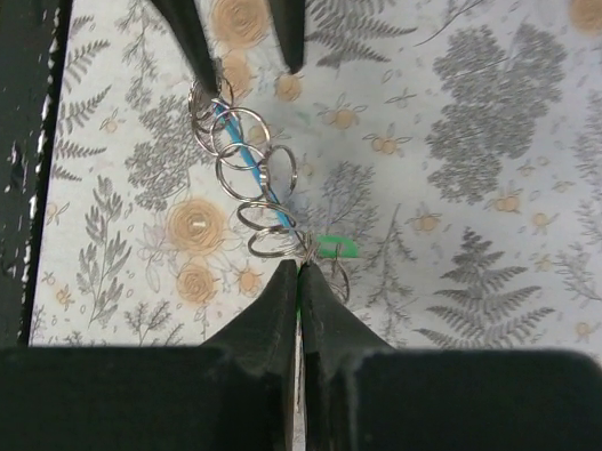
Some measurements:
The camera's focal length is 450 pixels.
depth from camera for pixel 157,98 30.7 centimetres
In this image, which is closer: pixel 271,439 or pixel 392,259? Pixel 271,439
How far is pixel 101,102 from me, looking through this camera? 30.8 centimetres
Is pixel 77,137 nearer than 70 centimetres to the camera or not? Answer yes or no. Yes
